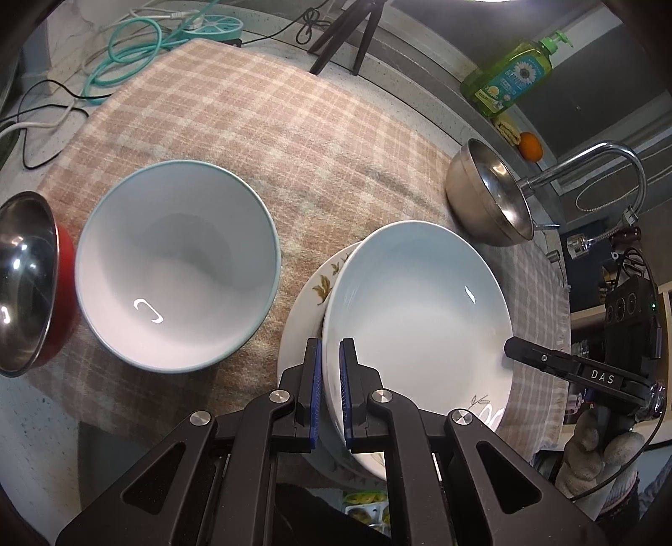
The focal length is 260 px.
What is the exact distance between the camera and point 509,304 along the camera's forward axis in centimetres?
31.2

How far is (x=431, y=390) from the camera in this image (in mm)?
169

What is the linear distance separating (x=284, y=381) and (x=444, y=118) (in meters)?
0.533

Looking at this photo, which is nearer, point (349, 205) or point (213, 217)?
point (213, 217)

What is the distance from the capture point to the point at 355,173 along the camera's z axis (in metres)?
0.238

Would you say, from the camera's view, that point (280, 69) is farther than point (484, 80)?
No

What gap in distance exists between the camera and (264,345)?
0.549ft

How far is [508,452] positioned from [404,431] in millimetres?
32

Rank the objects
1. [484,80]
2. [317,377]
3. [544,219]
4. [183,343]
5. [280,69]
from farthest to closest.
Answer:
1. [544,219]
2. [484,80]
3. [280,69]
4. [183,343]
5. [317,377]

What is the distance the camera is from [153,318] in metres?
0.123

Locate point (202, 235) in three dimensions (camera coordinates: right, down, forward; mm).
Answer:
(-79, -26, 142)

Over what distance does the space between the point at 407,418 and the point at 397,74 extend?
19.93 inches

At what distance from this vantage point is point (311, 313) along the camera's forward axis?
0.155m

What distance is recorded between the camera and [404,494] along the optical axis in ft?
0.129

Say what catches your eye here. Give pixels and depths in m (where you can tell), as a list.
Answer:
- red-sided steel bowl [30,286]
- green soap bottle [506,77]
- deep white bowl [176,264]: 0.146 m
- orange [530,145]: 0.394 m
- shallow white dish [420,303]: 0.182 m

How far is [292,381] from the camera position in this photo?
8.9 centimetres

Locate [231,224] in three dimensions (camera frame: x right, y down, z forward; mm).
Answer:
(-57, -31, 136)

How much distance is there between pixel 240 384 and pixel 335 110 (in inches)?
11.69
